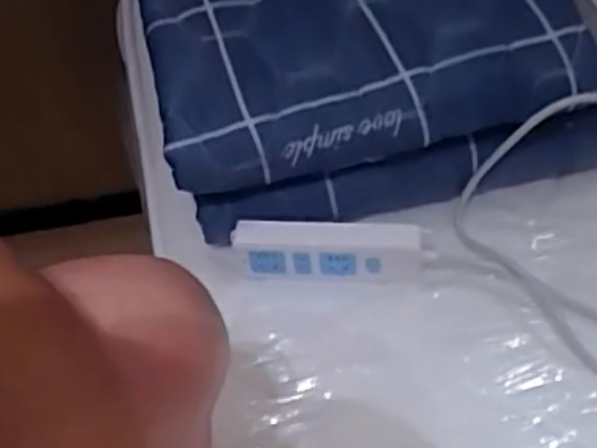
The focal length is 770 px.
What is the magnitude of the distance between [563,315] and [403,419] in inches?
6.94

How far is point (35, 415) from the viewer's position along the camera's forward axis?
31.2 cm

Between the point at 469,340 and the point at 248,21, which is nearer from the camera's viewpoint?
the point at 469,340

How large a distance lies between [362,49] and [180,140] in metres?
0.183

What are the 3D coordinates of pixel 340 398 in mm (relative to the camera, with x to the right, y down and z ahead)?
(36, 148, 643)

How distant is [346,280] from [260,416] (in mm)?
150

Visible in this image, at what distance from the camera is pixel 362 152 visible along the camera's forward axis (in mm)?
700

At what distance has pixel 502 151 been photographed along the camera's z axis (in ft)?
2.331

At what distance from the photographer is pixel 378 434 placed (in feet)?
2.023

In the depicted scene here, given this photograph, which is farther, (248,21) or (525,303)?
(248,21)

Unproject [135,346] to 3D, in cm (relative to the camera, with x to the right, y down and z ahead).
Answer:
(-7.9, 6.1, 38.5)

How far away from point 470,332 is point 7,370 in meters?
0.442

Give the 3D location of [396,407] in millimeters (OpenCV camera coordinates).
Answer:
(83, 154, 632)

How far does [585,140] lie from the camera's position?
0.752 metres

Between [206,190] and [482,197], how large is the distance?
268mm

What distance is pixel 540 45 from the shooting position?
68.6 centimetres

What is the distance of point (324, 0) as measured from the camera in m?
0.742

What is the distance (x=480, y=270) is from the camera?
70.4cm

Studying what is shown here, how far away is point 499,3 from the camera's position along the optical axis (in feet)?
2.302

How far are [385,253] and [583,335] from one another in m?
0.190
